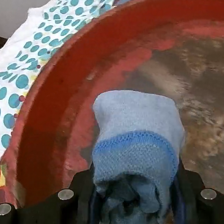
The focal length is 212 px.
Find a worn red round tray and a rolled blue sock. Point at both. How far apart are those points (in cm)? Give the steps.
Worn red round tray: pixel (206, 8), depth ≈ 20.4 cm
Rolled blue sock: pixel (134, 138), depth ≈ 8.6 cm
Difference in the image plane ≈ 13.8 cm
Depth difference = 20.4 - 8.6 = 11.8 cm
Total distance = √(difference in the image plane² + depth difference²) = √(13.8² + 11.8²) = 18.2 cm
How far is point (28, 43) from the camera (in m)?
0.454
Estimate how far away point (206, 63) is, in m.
0.186
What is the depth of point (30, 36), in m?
0.467
